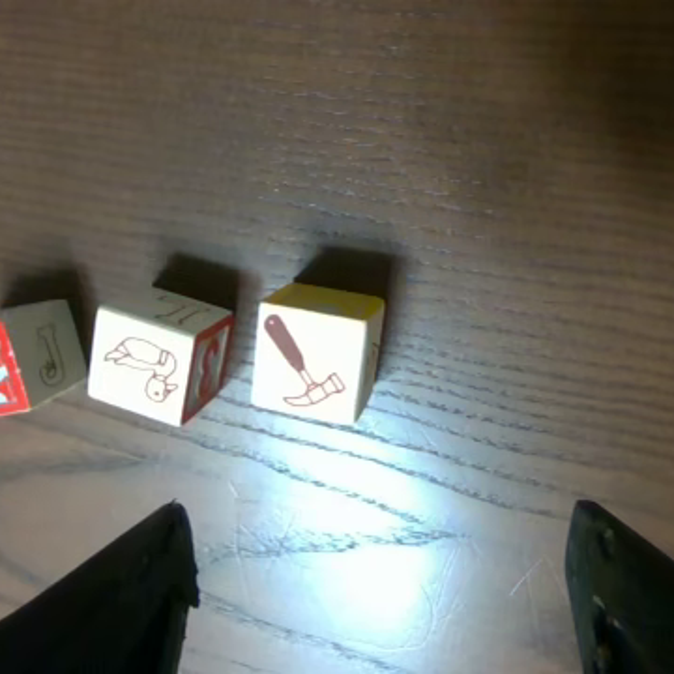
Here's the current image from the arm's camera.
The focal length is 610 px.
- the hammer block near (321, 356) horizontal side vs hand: Left
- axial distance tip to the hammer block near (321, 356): 7.3 cm
